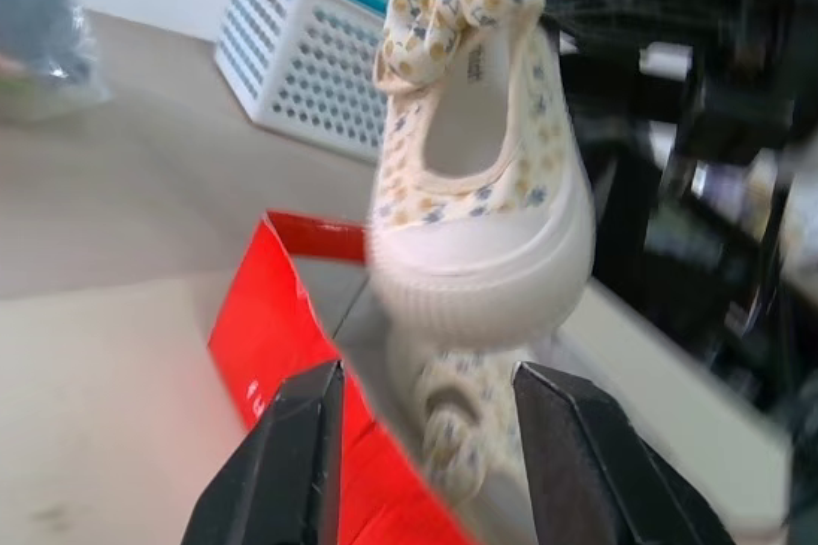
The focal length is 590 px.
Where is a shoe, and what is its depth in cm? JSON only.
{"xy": [481, 215], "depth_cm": 16.9}
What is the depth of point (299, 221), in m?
0.26
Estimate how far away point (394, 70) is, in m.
0.18
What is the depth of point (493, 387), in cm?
25.9
